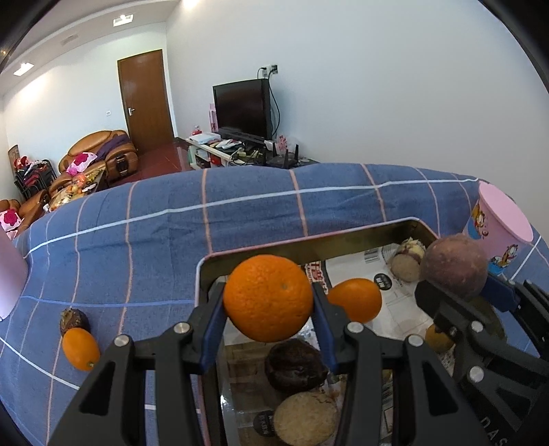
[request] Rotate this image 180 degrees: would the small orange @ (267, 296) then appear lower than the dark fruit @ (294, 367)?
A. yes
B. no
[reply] A. yes
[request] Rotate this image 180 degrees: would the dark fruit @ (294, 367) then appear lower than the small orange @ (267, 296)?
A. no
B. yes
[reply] A. no
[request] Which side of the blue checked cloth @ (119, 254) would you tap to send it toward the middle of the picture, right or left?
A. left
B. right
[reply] A. left
